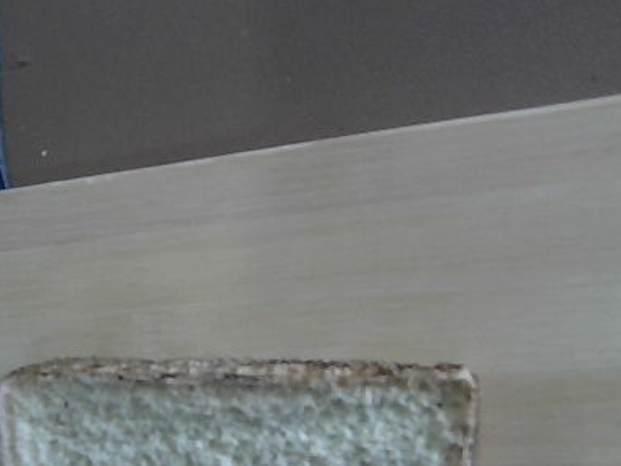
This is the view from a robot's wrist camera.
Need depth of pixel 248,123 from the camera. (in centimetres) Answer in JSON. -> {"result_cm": 19.0}
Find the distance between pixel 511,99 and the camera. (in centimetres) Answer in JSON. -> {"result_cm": 17.3}
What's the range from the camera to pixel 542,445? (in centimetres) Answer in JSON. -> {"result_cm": 15.7}
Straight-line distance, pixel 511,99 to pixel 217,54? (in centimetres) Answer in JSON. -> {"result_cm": 7.4}
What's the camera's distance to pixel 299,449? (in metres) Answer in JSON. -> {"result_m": 0.158}
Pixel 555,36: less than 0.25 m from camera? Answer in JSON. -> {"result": true}
